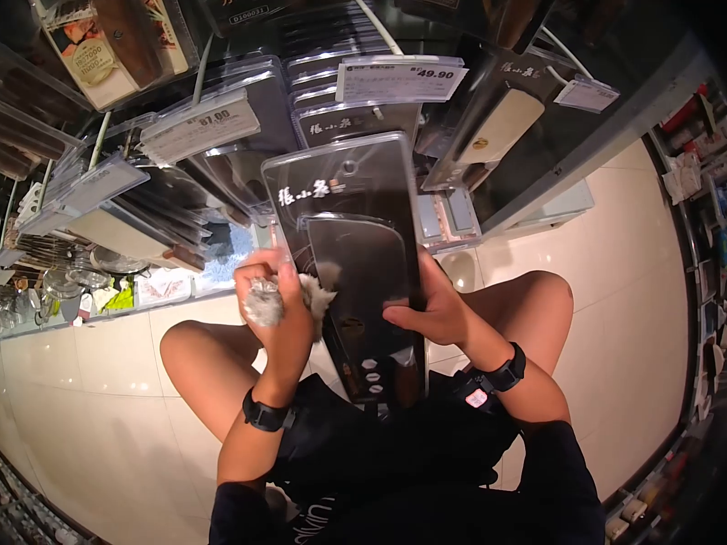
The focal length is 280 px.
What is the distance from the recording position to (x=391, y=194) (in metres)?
0.230

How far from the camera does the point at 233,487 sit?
9.79 inches

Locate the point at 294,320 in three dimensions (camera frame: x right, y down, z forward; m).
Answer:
(-0.063, 0.045, 0.250)

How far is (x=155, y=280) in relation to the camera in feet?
2.120

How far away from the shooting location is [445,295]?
0.918 feet

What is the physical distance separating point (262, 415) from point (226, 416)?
110 mm

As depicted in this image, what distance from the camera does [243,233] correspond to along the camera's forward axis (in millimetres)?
685

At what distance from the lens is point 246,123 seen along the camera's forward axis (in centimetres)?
16.1

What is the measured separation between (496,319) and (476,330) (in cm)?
16.7

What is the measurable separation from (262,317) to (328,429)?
24.9 centimetres

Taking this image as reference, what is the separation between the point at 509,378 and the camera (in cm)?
29.2

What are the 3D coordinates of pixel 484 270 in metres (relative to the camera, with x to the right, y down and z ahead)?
(0.407, -0.005, 0.879)

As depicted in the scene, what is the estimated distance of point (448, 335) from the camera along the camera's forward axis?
27.4cm

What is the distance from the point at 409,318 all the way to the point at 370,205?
0.385 feet

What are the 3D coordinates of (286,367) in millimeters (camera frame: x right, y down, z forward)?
(-77, 97, 266)

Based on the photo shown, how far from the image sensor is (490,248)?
2.772ft

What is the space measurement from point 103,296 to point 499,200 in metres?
1.265
